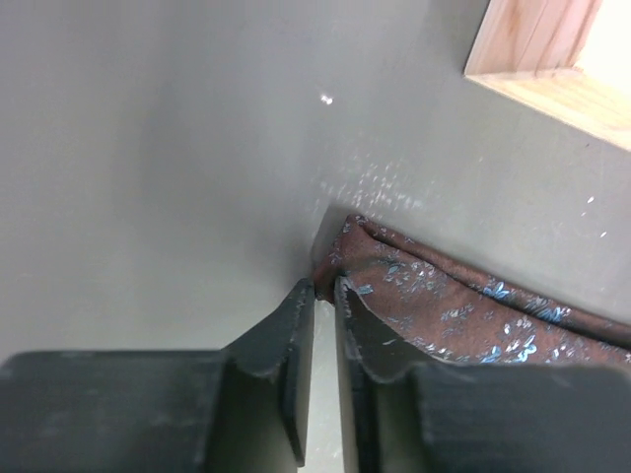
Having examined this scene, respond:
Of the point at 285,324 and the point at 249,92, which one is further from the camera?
the point at 249,92

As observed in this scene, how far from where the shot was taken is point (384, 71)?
13.3cm

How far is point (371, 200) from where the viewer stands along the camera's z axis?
147 millimetres

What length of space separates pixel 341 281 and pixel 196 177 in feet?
0.201

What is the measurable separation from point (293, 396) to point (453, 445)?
3.7cm

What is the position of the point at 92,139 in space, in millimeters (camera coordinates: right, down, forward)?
(-71, -30, 118)

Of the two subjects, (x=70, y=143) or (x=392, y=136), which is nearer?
(x=70, y=143)

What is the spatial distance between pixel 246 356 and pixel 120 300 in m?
0.082

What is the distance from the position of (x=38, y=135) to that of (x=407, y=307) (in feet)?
0.469

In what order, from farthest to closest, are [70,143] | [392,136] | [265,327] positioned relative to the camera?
1. [392,136]
2. [70,143]
3. [265,327]

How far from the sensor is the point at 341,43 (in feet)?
0.417

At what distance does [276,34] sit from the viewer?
122 mm

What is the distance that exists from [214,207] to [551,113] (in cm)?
13.6

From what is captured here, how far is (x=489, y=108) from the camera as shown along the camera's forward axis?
0.483 feet

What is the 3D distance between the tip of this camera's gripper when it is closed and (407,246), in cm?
3.8

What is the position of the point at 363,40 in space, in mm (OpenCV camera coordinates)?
(14, -66, 129)

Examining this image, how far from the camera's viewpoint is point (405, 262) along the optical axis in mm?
156

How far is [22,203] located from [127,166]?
0.034m

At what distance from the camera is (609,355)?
0.652 ft

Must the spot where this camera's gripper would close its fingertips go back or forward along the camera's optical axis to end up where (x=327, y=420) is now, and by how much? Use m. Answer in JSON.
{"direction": "forward", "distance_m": 0.026}

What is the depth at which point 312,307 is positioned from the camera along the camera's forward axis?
4.92 inches

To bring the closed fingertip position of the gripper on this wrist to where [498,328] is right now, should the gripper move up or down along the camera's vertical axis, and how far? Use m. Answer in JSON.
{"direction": "down", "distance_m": 0.023}

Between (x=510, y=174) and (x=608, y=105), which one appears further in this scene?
(x=510, y=174)

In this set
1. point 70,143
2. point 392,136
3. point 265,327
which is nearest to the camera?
point 265,327

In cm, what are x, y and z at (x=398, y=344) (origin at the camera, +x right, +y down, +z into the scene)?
(1.7, 2.3, 8.4)

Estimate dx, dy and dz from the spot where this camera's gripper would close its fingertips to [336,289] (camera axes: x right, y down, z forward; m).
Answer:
(0.005, -0.001, -0.015)

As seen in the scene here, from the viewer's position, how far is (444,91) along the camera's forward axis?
0.461 ft
